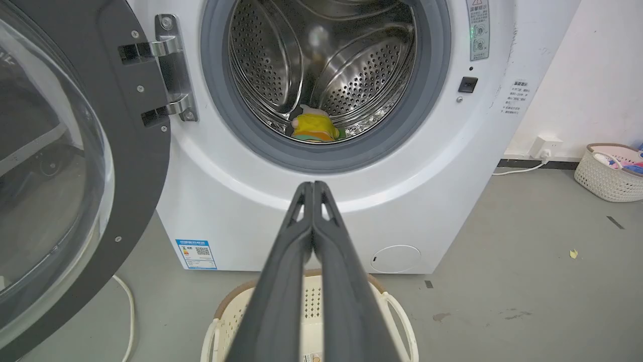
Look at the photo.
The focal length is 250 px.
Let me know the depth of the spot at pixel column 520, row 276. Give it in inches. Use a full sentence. The distance between the lens and the spot at pixel column 520, row 276 is 25in.
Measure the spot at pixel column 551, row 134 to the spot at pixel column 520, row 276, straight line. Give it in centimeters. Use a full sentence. Measured point to point, the spot at pixel column 551, row 134 and the spot at pixel column 520, row 276 are 71cm apart.
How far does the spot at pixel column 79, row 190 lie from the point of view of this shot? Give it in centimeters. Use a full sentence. From the viewpoint of this photo, the spot at pixel column 79, row 190 is 27cm away.
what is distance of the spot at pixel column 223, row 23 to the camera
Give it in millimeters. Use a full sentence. The spot at pixel column 223, row 23 appears at a camera distance of 307mm.
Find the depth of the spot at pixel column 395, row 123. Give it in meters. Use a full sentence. In camera coordinates, the spot at pixel column 395, row 123 has a depth of 0.41m.
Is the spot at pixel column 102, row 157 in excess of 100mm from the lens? yes
